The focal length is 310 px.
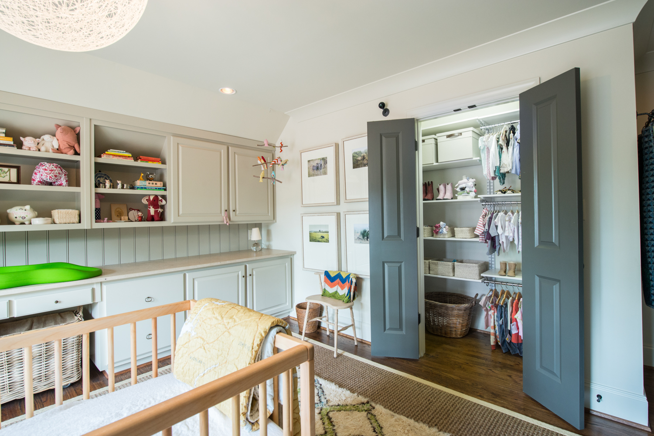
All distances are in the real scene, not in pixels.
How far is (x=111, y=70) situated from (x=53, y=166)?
0.85 metres

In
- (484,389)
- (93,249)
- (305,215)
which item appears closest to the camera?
(484,389)

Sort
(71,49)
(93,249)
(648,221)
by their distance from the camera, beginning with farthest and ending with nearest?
(93,249) > (648,221) > (71,49)

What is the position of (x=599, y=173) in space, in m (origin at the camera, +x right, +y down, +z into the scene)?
(1.64, -0.27, 1.88)

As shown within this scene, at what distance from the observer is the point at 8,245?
2395mm

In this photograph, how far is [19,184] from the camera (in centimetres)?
218

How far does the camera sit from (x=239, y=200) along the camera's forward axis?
11.5 feet

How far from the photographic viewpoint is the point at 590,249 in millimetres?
1906

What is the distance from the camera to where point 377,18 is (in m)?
1.88

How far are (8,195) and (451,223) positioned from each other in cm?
402

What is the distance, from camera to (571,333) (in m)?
1.77

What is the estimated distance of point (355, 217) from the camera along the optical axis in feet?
10.0

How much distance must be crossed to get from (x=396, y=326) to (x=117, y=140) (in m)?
2.94

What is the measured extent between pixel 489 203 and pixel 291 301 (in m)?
2.43

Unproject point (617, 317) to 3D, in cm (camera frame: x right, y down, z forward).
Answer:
(170, 59, 183)

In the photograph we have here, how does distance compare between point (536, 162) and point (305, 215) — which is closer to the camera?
point (536, 162)

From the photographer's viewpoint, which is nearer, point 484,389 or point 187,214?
point 484,389

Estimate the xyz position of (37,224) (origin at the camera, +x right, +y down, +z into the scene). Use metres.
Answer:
(-2.10, 0.04, 2.26)

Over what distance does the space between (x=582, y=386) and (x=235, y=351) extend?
6.25 ft

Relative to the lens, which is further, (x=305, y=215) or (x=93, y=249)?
(x=305, y=215)

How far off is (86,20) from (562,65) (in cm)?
253

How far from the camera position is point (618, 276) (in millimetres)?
1819

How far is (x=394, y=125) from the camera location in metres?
2.64
